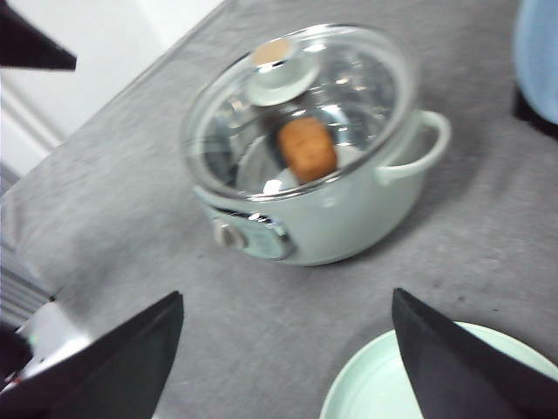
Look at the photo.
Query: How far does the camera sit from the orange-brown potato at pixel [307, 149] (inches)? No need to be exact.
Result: 16 inches
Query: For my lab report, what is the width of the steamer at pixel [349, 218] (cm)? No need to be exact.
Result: 23 centimetres
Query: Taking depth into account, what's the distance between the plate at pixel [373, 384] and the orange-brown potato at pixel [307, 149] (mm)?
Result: 224 millimetres
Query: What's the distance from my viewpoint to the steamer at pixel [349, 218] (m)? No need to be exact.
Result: 0.35 metres
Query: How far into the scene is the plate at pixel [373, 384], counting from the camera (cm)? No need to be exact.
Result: 33 centimetres
